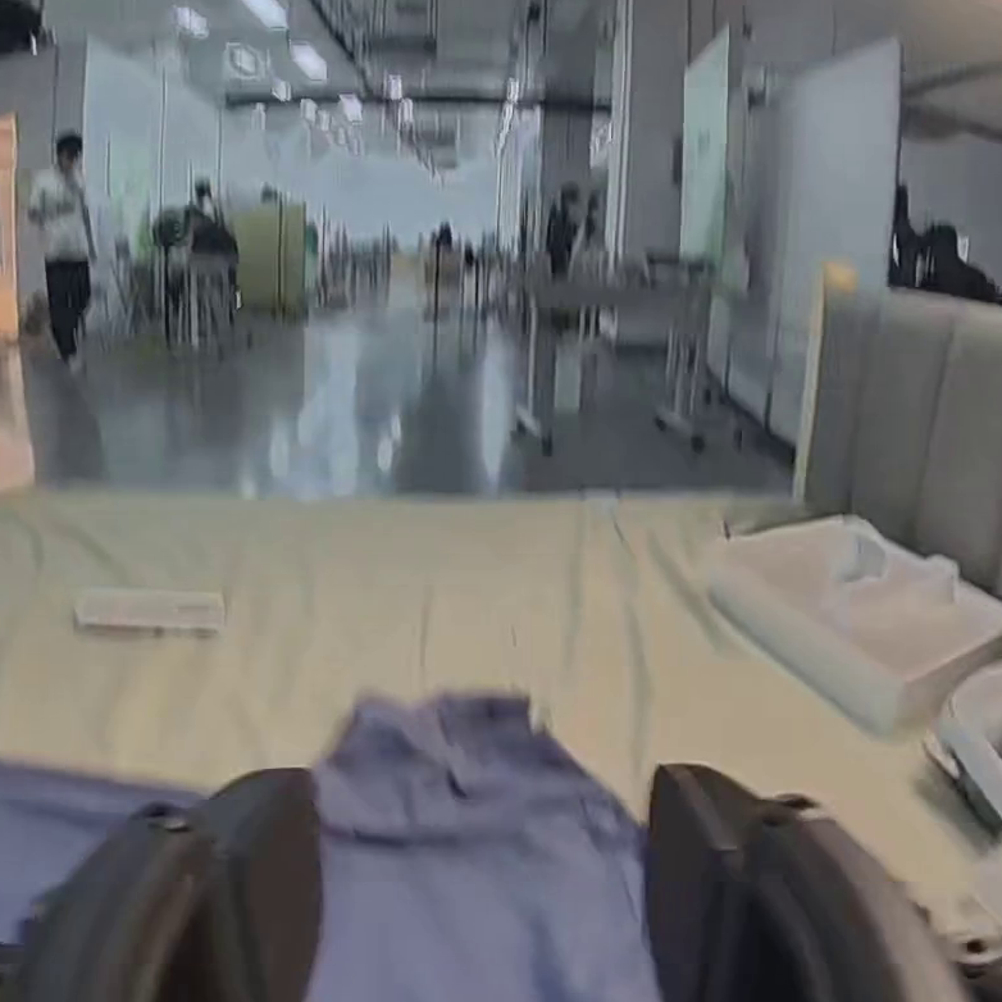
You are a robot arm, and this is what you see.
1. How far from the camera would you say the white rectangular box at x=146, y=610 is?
71.7 cm
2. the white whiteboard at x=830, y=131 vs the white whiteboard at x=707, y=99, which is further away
the white whiteboard at x=707, y=99
